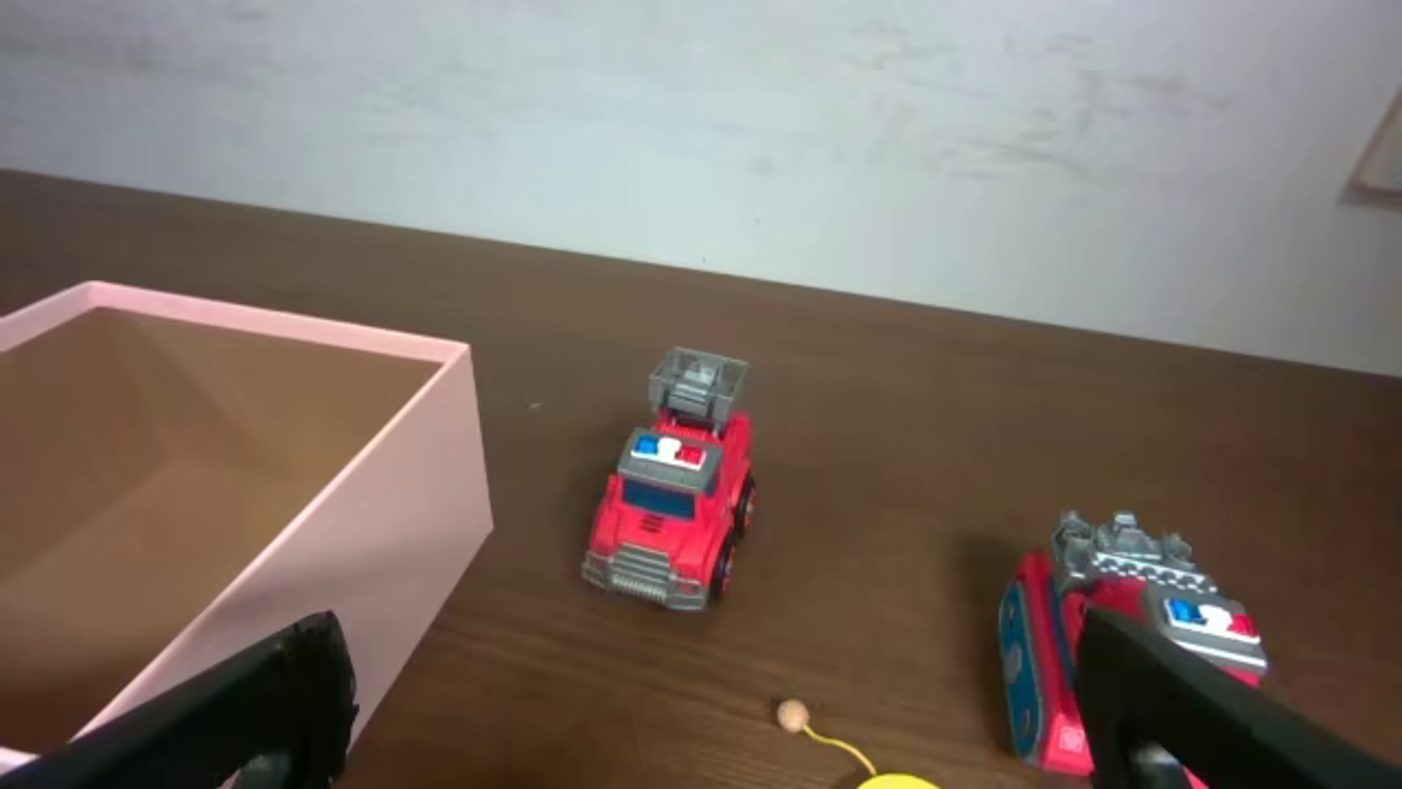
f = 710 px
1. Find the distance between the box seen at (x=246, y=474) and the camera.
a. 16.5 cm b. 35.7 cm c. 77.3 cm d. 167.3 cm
b
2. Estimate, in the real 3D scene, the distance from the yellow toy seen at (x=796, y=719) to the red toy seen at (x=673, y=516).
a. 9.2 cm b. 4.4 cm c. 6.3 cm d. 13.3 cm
a
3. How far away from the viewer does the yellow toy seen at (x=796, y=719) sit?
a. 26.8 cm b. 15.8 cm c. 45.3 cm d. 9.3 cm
a
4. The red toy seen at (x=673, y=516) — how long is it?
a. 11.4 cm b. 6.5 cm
a
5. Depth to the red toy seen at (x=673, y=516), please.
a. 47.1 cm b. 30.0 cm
b
